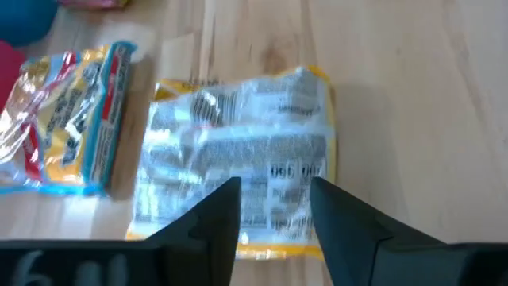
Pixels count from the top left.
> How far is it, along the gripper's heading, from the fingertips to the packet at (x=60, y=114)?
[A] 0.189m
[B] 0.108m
[B]
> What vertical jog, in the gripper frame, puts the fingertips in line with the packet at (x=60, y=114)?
up by 0.008m
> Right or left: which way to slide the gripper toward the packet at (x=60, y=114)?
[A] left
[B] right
[A]
